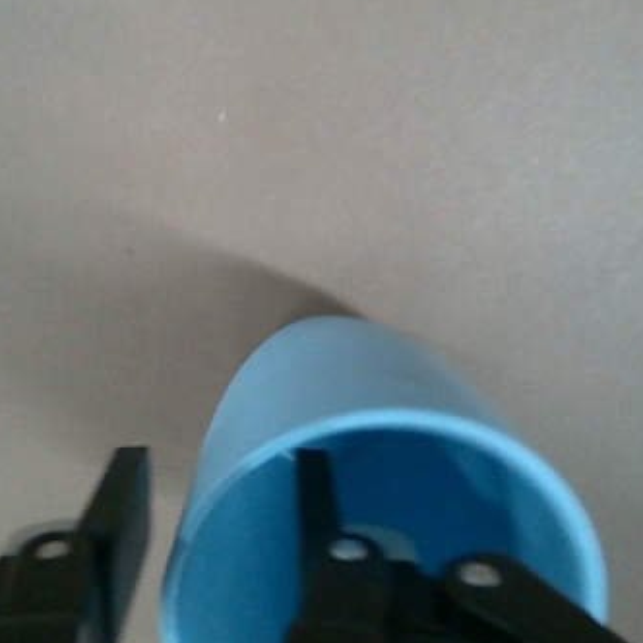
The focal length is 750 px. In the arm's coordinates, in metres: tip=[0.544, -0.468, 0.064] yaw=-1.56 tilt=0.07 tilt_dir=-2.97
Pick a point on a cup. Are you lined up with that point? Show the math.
Cup: pixel (320, 365)
Going straight down, the gripper lands at: (218, 522)
Error right in the picture ≈ 0.022 m
Error up in the picture ≈ 0.036 m
Picture right, in the arm's axes = (cos(yaw), sin(yaw)) = (cos(-1.56), sin(-1.56)) = (0.011, -1.000)
Picture up, in the arm's axes = (-sin(yaw), cos(yaw)) = (1.000, 0.011)
Move = error right × picture right + error up × picture up = 0.022 × (0.011, -1.000) + 0.036 × (1.000, 0.011) = (0.036, -0.022) m
New position = tip + move = (0.544, -0.468) + (0.036, -0.022) = (0.580, -0.490) m
Distance to move = √(0.036² + (-0.022)²) = 0.042 m
Lined up (within 0.02 m)? 0.042 ≥ 0.02, so no
